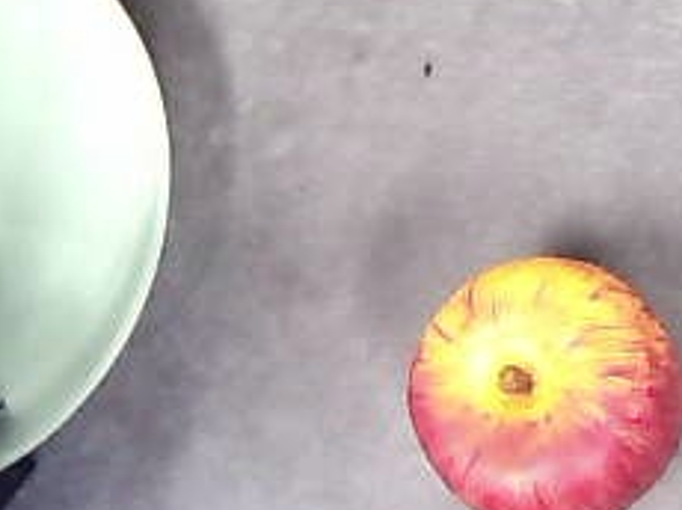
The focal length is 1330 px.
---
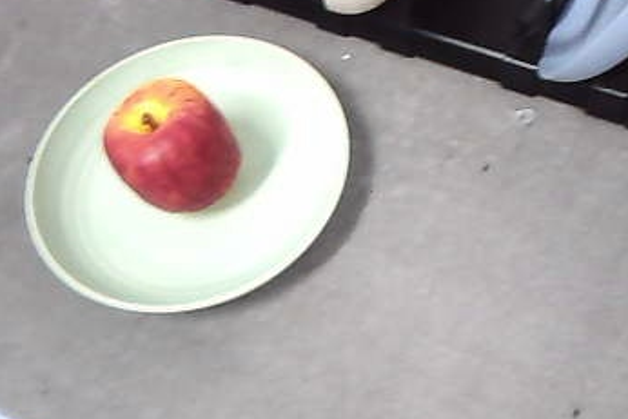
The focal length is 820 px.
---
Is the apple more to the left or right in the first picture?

right

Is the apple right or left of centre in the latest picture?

left

